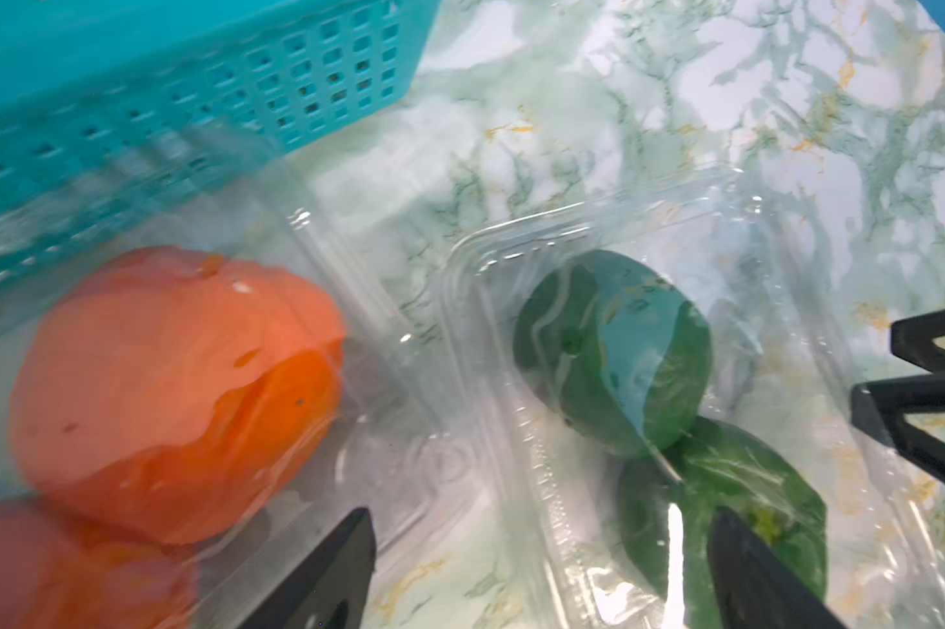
Question: I need to know whether the teal basket at (80, 39) is less than 30 cm from the hand's fingertips.
(A) No
(B) Yes
Answer: (B)

Question: Tell me the horizontal and vertical moves to align the end effector with the orange at (174, 401).
(A) 8.7 cm left, then 1.7 cm up
(B) 8.7 cm right, then 1.7 cm up
Answer: (A)

Question: How much must you move, and which ways, to put your fingers on the container at (707, 235)?
(A) 9.5 cm right, then 0.4 cm up, then 16.0 cm forward
(B) 9.5 cm left, then 0.4 cm up, then 16.0 cm forward
Answer: (A)

Question: The green fruit at (609, 337): how do the jaws need to move on all three axes to get there?
(A) 2.5 cm right, then 0.9 cm up, then 5.9 cm forward
(B) 2.5 cm left, then 0.9 cm up, then 5.9 cm forward
Answer: (A)

Question: In the direction the fingers point, how far is the orange at (174, 401) ahead of the jaws?
(A) 2.0 cm
(B) 5.2 cm
(C) 3.2 cm
Answer: (A)

